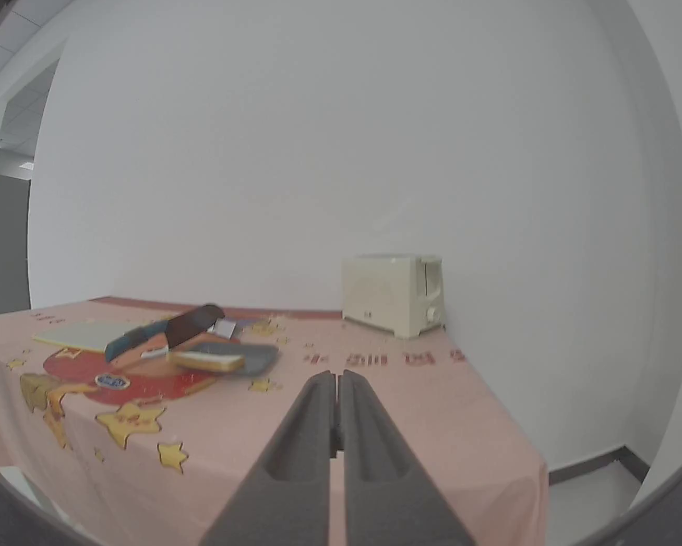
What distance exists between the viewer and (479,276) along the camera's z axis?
729mm

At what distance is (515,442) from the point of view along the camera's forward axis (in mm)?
204

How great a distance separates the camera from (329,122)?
711mm

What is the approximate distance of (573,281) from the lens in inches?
26.99

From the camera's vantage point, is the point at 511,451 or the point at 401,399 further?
the point at 401,399

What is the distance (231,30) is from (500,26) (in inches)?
37.12

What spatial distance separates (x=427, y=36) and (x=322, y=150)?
0.51m

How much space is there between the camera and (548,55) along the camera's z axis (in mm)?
592

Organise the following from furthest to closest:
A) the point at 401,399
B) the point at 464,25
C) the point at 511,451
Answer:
the point at 464,25
the point at 401,399
the point at 511,451

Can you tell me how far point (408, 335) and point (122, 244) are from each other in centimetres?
101.2

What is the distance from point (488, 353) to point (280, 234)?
0.72 metres

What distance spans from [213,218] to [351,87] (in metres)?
0.59

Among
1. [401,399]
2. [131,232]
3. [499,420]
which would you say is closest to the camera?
[499,420]

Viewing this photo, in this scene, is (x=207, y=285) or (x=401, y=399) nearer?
(x=401, y=399)

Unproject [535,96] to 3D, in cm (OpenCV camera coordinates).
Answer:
(62.5, -54.0, 63.0)

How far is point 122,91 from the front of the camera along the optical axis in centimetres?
75.0

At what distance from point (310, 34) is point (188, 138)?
1.758 feet

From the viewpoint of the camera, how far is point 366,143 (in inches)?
27.99

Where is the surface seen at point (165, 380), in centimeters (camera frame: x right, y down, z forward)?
(-23.1, 14.9, 31.4)

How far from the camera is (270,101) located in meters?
0.72

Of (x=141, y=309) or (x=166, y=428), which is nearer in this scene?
(x=166, y=428)

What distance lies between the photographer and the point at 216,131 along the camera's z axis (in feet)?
2.46

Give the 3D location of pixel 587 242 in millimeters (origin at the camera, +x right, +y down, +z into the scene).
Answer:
(779, -69, 671)
